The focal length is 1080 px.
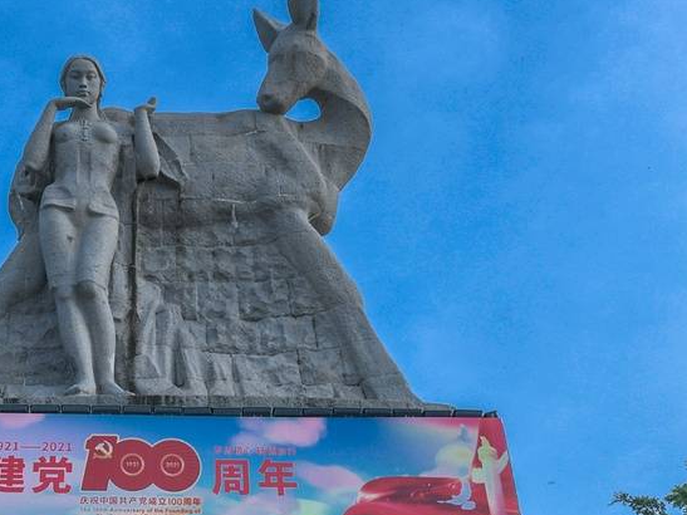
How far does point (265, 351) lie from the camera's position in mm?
10760

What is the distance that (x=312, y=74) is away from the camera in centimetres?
1213

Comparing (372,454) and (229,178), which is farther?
(229,178)

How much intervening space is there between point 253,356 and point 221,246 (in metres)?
1.34

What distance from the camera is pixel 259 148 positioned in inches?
467

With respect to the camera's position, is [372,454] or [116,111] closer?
[372,454]

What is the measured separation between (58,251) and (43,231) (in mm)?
340

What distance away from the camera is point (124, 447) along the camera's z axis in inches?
346

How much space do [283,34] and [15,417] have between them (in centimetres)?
562

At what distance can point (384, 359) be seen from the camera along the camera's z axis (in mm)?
10590

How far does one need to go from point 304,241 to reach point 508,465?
3.17m

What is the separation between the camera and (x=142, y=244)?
1123 centimetres

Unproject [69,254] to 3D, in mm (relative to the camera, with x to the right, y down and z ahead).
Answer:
(-2631, -37, 10177)

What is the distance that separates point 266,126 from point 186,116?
0.90m

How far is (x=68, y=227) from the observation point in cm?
1035

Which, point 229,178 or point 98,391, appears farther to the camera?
point 229,178

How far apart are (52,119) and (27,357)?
8.30 feet

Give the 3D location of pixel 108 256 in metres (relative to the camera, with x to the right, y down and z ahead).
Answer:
(-2.27, -0.01, 10.30)

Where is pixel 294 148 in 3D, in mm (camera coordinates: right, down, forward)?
(-553, -1176, 11877)

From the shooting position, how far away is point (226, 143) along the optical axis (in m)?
11.8

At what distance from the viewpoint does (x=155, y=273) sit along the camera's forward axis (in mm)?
11113
